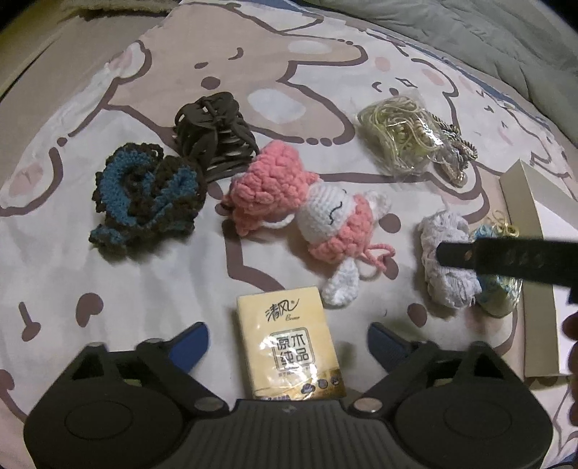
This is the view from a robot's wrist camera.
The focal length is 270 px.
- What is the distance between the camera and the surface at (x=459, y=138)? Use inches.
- About 9.3 in
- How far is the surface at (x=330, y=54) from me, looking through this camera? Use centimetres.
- About 31.0 cm
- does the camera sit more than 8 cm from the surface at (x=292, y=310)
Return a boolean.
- True
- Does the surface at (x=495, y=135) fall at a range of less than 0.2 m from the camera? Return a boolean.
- False
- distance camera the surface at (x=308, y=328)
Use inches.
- About 6.3 in
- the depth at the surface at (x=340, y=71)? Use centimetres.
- About 29.7 cm
